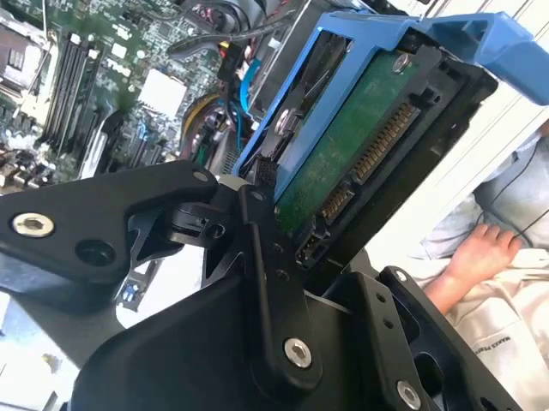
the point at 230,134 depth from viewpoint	38.6 cm
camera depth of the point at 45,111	40.7 cm
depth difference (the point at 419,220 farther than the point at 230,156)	18.5 cm
